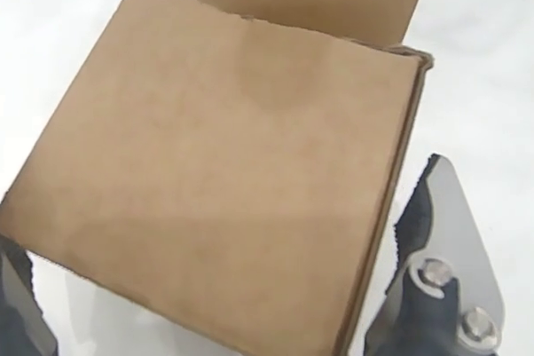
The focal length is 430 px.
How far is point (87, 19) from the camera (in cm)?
22.3
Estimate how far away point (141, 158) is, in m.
0.10
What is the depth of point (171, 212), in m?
0.10
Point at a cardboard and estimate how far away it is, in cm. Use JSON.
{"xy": [215, 168], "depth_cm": 9.9}
